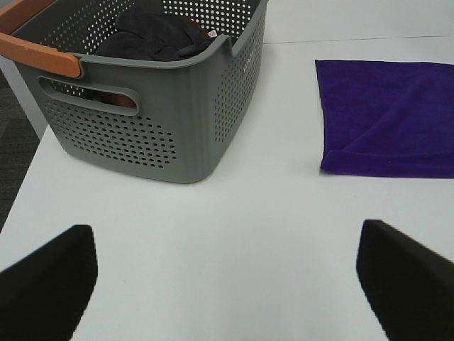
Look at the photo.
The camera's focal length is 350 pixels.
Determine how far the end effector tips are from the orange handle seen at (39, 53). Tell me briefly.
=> I estimate 302 millimetres.
